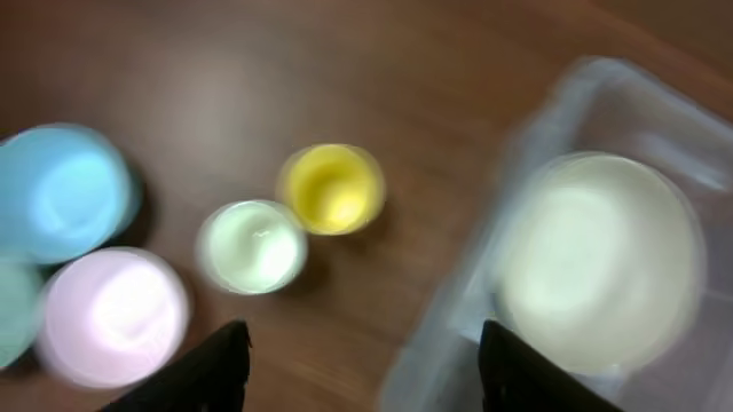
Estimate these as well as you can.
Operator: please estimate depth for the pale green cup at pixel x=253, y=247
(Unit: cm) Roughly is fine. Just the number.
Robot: 38
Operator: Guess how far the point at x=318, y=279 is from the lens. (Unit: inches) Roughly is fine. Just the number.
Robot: 15
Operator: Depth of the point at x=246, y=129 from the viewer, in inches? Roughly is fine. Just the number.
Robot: 15
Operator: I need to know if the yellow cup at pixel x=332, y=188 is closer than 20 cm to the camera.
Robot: no
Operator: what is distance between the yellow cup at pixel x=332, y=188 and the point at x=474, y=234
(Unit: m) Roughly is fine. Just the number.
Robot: 0.16
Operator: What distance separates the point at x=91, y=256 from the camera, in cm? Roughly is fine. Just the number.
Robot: 34
